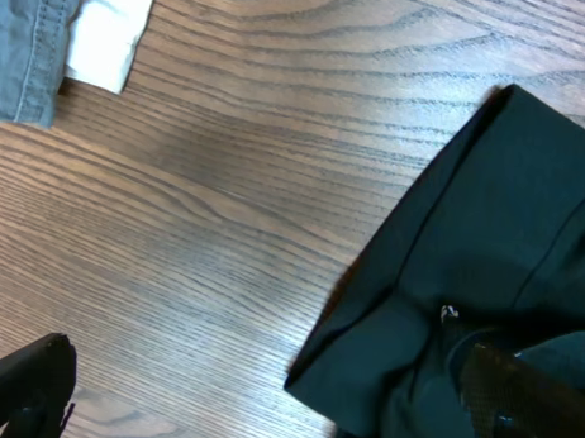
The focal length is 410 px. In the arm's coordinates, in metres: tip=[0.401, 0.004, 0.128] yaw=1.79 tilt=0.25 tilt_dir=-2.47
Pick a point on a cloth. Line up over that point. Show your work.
Cloth: at (526, 237)
Going straight down, the gripper lands at: (299, 219)
Error right in the image ≈ 0.114 m
Error up in the image ≈ -0.003 m
Image right, in the arm's axes = (cos(yaw), sin(yaw)) = (cos(1.79), sin(1.79)) = (-0.217, 0.976)
Image up, in the arm's axes = (-sin(yaw), cos(yaw)) = (-0.976, -0.217)
Move = error right × image right + error up × image up = 0.114 × (-0.217, 0.976) + (-0.003) × (-0.976, -0.217) = (-0.022, 0.112) m
Goal = tip + move = (0.401, 0.004) + (-0.022, 0.112) = (0.379, 0.116) m
Distance to move = √((-0.022)² + 0.112²) = 0.114 m
Lined up before the move (within 0.02 m)? 0.114 ≥ 0.02, so no
